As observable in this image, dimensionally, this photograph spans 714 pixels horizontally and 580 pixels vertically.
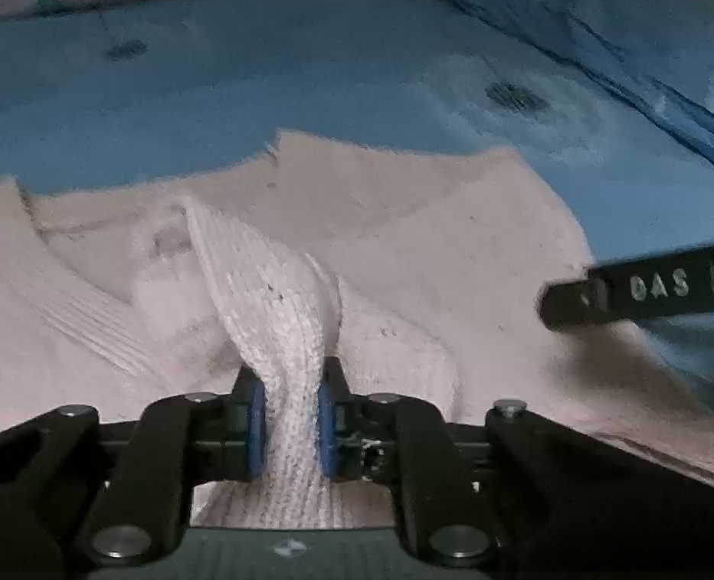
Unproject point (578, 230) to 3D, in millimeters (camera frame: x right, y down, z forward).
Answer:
(113, -28, 276)

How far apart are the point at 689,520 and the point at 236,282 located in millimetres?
138

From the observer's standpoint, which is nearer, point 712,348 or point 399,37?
point 712,348

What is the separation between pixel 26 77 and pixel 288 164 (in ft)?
1.011

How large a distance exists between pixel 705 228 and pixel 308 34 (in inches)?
16.16

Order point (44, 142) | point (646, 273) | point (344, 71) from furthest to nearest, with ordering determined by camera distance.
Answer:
point (344, 71) > point (44, 142) > point (646, 273)

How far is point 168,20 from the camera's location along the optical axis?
0.562 metres

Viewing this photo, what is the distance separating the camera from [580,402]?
0.225m

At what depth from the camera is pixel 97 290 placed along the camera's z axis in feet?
0.815

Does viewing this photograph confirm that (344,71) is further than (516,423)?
Yes

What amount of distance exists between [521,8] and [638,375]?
51.0cm

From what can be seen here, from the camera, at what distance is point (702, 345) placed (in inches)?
10.07

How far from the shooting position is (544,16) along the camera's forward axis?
565mm

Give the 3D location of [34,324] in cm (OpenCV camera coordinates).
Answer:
(-14.3, 1.8, 22.9)

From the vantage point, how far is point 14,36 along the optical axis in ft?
1.664

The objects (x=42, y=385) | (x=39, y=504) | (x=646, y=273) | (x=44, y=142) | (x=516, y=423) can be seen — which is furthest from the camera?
(x=44, y=142)

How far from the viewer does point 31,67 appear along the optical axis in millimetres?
458

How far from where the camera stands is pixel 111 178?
12.62 inches

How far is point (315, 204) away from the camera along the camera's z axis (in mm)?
309

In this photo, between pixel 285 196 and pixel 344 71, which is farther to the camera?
pixel 344 71

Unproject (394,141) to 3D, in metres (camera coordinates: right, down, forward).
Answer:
(0.026, -0.099, 0.376)

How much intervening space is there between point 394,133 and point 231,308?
0.256m

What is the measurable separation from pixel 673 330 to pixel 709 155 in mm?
228
